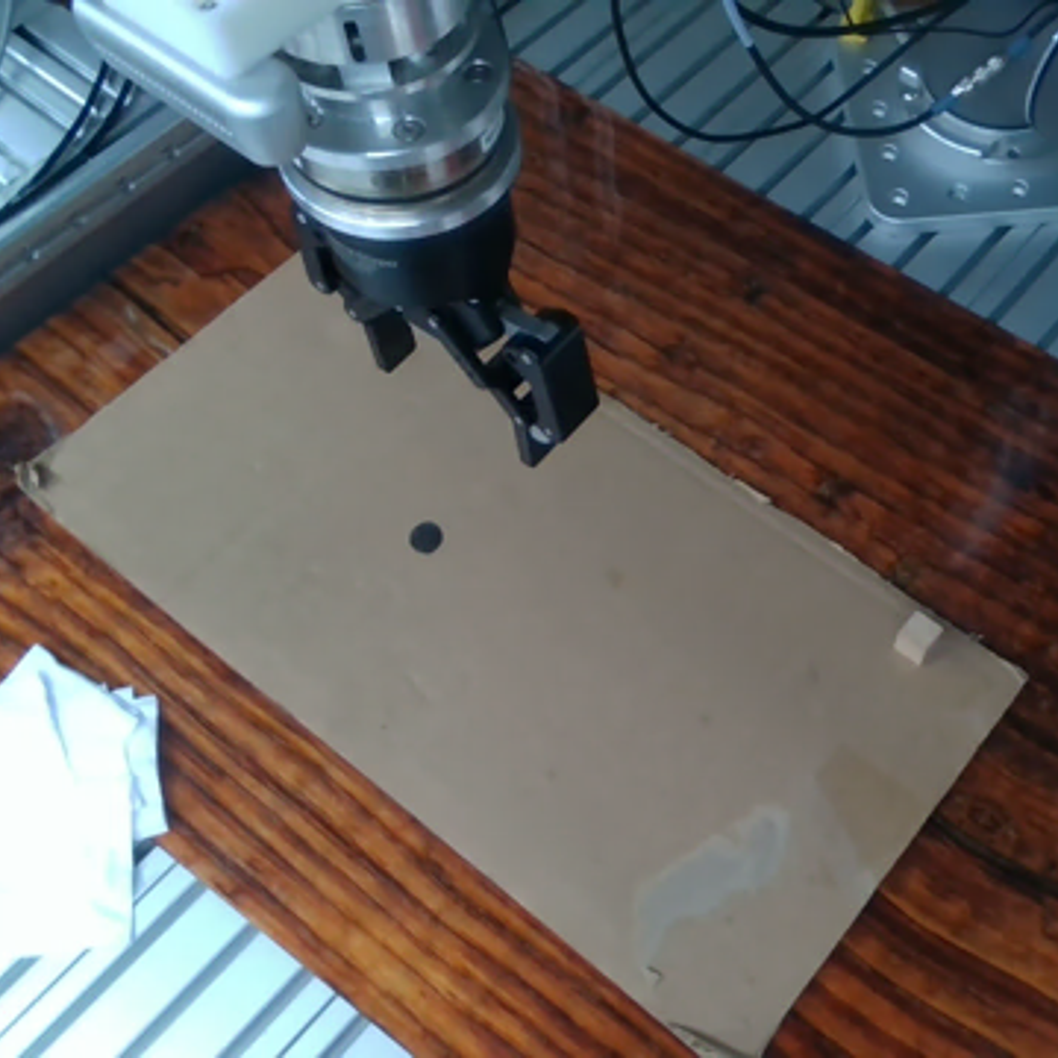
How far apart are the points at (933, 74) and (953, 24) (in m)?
0.055
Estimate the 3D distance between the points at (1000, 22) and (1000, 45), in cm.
1.5
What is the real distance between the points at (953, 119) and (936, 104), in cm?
1.9
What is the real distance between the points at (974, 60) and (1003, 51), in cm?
2.9
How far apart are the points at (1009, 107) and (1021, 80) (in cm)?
3.1
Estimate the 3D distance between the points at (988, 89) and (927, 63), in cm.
6.6
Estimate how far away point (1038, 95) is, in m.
0.917
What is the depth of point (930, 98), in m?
1.011
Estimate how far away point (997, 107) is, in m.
0.972
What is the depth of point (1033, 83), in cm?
91.6
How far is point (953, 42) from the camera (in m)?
0.952
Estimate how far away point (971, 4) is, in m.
0.917
